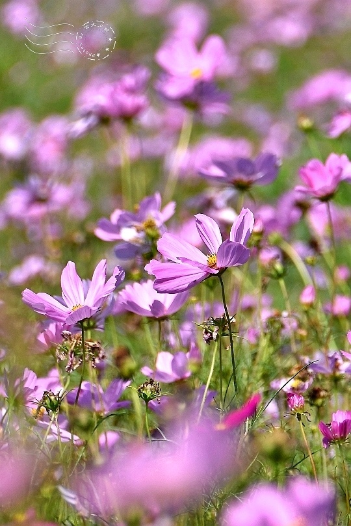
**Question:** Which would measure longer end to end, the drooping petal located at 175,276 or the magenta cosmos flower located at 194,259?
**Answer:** the magenta cosmos flower

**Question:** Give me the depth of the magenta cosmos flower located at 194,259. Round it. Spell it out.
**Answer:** seventy-one centimetres

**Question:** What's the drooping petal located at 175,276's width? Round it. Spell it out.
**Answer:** two centimetres

